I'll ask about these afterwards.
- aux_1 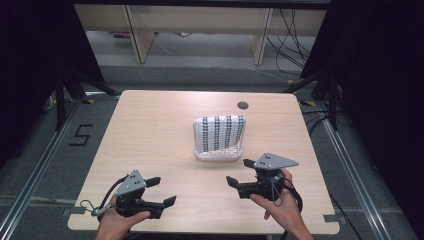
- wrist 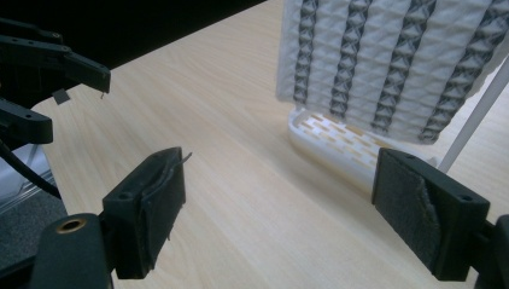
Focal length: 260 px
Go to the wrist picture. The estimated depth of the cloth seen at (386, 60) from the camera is 17.7 cm.
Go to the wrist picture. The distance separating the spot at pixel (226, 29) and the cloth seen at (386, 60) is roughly 44.3 cm.
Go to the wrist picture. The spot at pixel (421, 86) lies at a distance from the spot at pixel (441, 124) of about 3.5 cm.
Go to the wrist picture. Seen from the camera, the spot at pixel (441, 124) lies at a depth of 18.4 cm.
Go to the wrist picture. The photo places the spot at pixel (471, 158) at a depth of 26.8 cm.
